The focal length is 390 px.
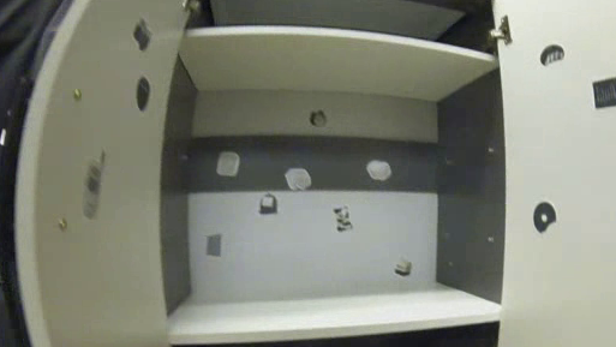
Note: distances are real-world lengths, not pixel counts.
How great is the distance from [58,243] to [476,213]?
573mm

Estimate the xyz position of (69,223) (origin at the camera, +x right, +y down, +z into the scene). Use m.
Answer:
(-0.146, 0.021, 0.200)

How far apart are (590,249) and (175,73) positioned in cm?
59.1

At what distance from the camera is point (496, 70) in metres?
0.550

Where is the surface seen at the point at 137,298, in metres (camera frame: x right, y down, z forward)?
(-0.161, 0.115, 0.310)

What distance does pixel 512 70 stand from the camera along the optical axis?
19.10 inches

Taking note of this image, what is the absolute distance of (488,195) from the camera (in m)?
0.547

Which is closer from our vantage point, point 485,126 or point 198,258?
point 485,126

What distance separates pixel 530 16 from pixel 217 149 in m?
0.567

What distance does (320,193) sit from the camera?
2.339 ft

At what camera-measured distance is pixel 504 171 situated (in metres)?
0.504

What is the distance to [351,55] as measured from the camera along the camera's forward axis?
0.580 meters

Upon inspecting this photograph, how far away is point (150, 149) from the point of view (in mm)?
382

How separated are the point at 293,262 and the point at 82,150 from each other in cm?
52.0

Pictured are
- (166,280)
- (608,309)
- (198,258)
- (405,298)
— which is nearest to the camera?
(608,309)

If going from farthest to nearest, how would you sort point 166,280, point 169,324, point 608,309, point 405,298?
point 405,298
point 166,280
point 169,324
point 608,309

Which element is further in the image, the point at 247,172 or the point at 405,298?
the point at 247,172

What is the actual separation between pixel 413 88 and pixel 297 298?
502 mm

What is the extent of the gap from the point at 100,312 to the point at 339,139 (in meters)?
0.579

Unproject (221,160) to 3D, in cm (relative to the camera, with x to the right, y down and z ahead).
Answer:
(-15.9, -3.3, 70.1)

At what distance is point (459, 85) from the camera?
0.668 meters

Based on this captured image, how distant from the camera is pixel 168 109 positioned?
1.675 ft

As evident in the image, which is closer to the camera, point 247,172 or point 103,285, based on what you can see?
point 103,285
